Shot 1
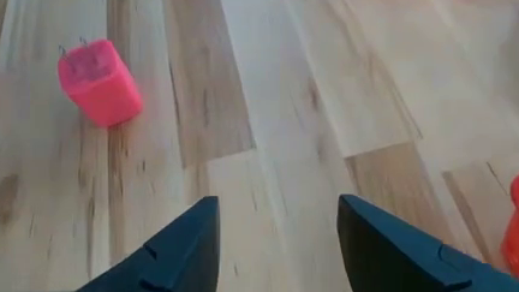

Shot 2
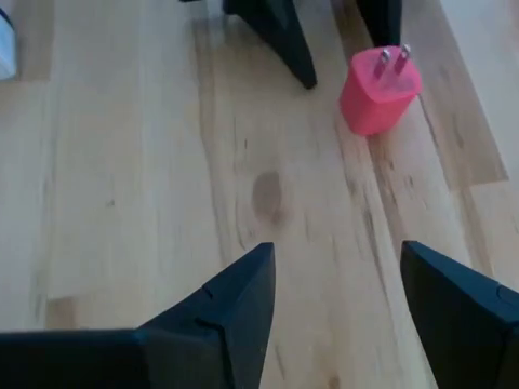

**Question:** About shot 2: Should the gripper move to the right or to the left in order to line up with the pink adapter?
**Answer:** right

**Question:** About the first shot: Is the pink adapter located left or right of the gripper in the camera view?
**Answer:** left

